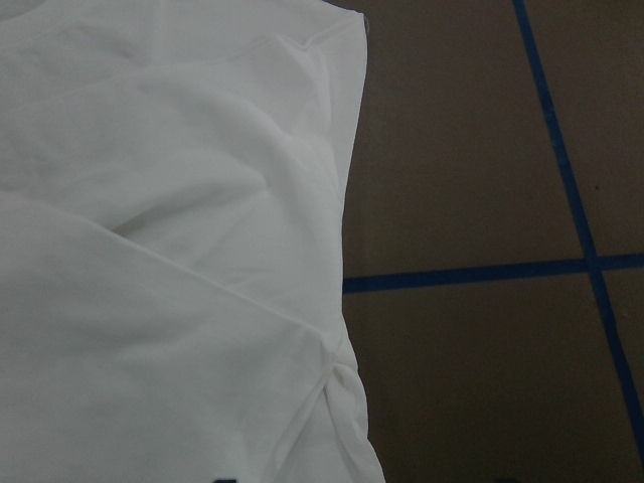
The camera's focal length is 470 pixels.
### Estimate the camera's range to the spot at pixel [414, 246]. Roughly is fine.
Depth: 30 cm.

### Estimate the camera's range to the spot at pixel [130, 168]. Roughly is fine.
Depth: 28 cm.

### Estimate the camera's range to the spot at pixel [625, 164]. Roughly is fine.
Depth: 35 cm.

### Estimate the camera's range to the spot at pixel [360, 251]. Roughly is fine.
Depth: 29 cm.

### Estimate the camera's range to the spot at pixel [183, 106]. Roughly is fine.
Depth: 30 cm.

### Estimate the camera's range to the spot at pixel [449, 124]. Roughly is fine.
Depth: 33 cm.

